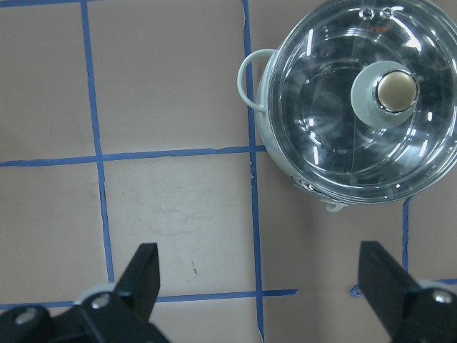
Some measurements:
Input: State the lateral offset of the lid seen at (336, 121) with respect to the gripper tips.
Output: Right 11.6 cm
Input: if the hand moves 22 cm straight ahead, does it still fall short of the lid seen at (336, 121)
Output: Yes
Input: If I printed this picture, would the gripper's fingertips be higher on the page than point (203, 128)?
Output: No
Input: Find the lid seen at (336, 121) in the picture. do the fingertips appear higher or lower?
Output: Lower
